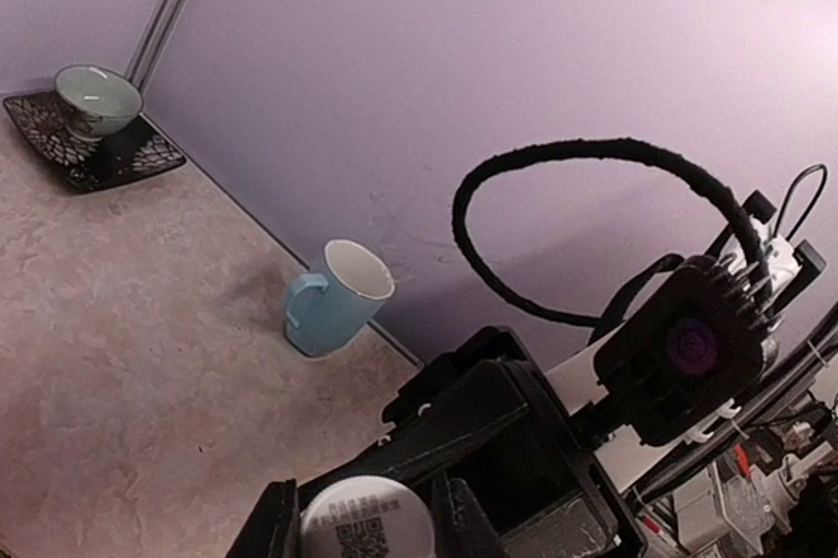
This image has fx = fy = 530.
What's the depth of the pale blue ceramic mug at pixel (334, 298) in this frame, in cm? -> 50.2 cm
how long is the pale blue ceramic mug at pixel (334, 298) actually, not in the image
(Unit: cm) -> 12.5 cm
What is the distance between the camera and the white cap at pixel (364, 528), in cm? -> 8.3 cm
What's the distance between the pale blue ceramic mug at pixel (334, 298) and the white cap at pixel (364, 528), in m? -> 0.420 m
